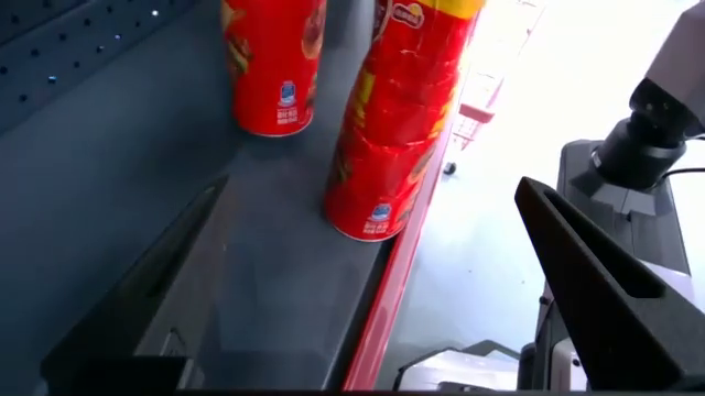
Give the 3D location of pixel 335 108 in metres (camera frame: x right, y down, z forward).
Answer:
(-0.015, -0.087, 0.323)

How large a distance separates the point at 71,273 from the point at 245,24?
0.584 feet

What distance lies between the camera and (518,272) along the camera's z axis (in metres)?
1.375

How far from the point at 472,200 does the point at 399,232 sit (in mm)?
1377

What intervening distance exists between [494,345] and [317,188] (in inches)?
37.91

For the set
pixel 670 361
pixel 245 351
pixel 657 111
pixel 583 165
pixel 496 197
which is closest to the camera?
pixel 670 361

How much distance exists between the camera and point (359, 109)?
187 mm

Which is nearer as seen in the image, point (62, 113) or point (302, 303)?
point (302, 303)

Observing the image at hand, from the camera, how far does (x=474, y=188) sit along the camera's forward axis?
1.597 metres

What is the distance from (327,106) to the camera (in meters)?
0.324

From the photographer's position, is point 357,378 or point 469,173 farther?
point 469,173

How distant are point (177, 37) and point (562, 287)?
0.385 meters

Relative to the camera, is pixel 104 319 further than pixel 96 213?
No

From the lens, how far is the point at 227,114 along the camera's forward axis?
30.3 centimetres

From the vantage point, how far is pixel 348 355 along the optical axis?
210mm

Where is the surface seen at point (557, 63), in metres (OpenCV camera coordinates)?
(1.140, -0.789, 1.986)

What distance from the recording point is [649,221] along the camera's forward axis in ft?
1.565

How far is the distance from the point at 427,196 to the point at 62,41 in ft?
1.020

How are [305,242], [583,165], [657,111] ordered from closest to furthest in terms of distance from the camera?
[305,242] → [657,111] → [583,165]

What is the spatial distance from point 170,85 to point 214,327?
21.7 centimetres

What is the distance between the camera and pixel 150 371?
6.2 cm

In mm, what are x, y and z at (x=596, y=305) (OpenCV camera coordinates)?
(59, 24, 86)

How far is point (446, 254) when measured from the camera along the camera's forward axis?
137.3 cm
